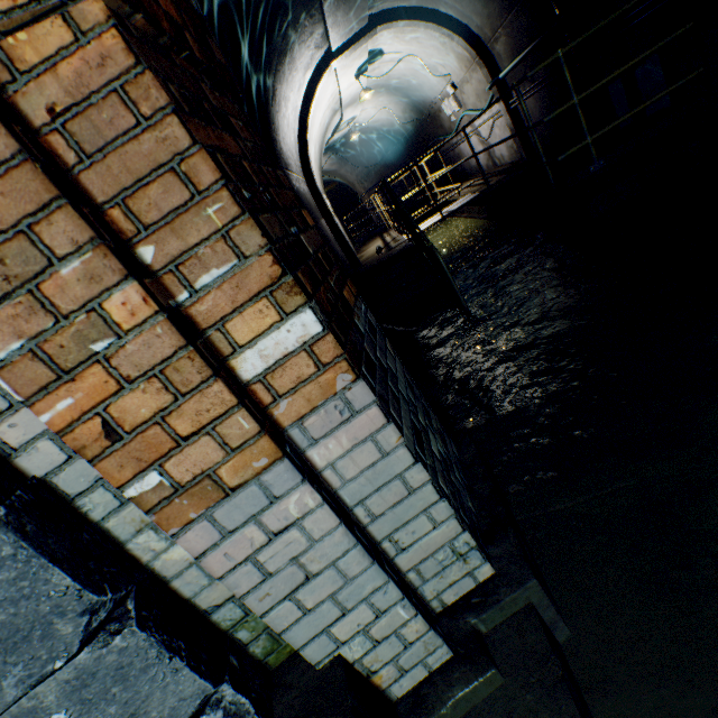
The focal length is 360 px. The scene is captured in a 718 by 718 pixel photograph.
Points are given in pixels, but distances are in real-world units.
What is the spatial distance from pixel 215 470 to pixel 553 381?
115 inches

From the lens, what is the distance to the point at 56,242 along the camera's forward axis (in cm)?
74

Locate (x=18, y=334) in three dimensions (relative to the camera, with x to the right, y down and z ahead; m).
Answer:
(-0.72, -0.05, 0.76)

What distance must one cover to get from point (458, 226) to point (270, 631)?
11.5m

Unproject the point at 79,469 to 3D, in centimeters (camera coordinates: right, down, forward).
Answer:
(-74, 29, 95)

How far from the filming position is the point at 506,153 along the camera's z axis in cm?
891

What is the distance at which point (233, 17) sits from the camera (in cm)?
371

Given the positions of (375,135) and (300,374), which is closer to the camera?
(300,374)

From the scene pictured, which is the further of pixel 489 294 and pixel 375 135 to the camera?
pixel 375 135

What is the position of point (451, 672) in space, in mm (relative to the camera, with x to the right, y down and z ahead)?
(319, 1082, 1239)

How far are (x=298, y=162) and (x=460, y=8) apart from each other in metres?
3.92

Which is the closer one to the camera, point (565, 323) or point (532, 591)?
point (532, 591)

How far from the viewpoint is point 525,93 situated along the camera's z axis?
6.59 metres

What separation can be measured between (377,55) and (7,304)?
426 inches

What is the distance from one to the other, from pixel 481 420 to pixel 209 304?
8.01ft

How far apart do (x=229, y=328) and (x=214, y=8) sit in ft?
13.2

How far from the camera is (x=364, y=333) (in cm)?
149

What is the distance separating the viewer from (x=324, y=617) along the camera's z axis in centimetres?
111

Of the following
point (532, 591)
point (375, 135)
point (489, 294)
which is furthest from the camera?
point (375, 135)

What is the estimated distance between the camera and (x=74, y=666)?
2.80ft

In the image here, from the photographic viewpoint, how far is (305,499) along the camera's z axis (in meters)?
1.01

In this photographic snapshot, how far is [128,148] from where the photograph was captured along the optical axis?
0.86 meters

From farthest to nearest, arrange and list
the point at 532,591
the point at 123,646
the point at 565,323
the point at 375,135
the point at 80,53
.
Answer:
the point at 375,135 > the point at 565,323 > the point at 532,591 > the point at 123,646 > the point at 80,53
